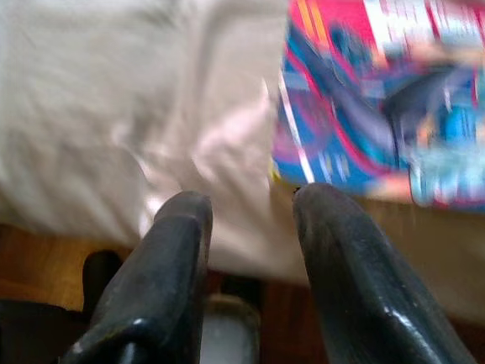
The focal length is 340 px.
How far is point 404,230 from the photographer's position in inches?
9.67

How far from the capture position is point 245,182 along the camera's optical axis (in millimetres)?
255

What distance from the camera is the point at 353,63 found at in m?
0.24

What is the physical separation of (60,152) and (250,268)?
17.5 centimetres

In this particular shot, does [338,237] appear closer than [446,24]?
Yes

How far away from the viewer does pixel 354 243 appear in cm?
6.5

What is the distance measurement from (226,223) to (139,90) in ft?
0.41

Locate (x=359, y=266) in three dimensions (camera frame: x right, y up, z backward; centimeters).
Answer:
(2.1, -1.5, -6.1)

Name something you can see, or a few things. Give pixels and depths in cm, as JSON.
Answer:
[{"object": "brightly printed comic book", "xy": [399, 98], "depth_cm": 23.9}]

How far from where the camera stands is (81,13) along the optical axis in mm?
274

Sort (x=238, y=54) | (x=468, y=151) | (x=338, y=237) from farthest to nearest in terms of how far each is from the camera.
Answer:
(x=238, y=54) → (x=468, y=151) → (x=338, y=237)

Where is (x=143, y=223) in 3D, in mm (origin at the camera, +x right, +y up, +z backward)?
(-79, -32, -268)

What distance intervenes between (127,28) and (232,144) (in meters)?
0.13

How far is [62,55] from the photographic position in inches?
10.63

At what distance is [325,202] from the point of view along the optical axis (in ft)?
0.27

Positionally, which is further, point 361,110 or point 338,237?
point 361,110

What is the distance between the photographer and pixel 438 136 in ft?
0.76

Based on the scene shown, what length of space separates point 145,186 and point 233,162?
7.3 cm
